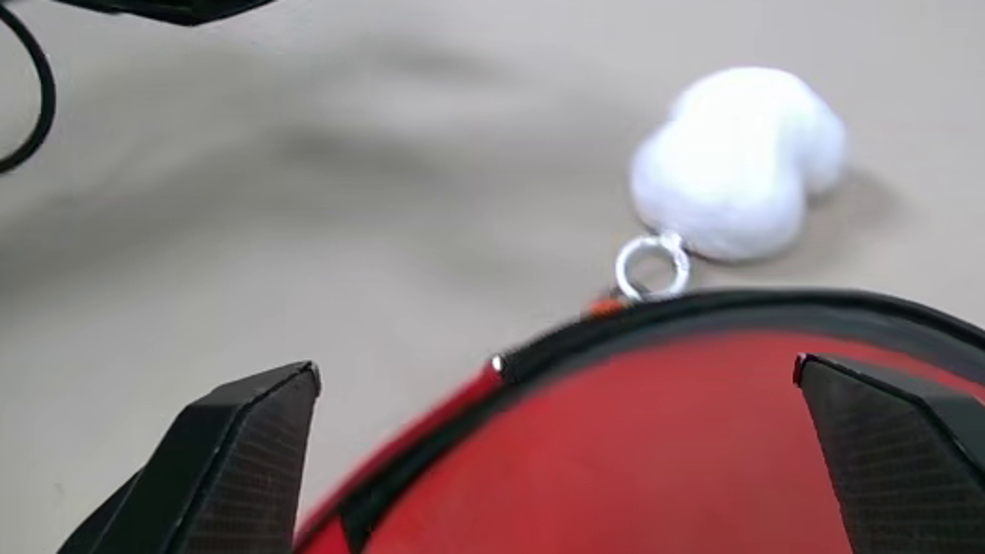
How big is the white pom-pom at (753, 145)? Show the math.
Physical span ≈ 6.2 cm
Endpoints: (683, 238), (802, 83)
Apparent span = √((802 - 683)² + (238 - 83)²) = 195 px
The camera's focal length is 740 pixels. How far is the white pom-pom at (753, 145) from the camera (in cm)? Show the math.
Depth = focal length · physical span / apparent span = 740 · 6.2 / 195 = 23.5 cm
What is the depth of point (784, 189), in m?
0.240
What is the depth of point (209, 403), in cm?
8.1
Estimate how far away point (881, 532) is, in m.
0.084
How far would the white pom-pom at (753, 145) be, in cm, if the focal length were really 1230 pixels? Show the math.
Depth = focal length · physical span / apparent span = 1230 · 6.2 / 195 = 39.1 cm
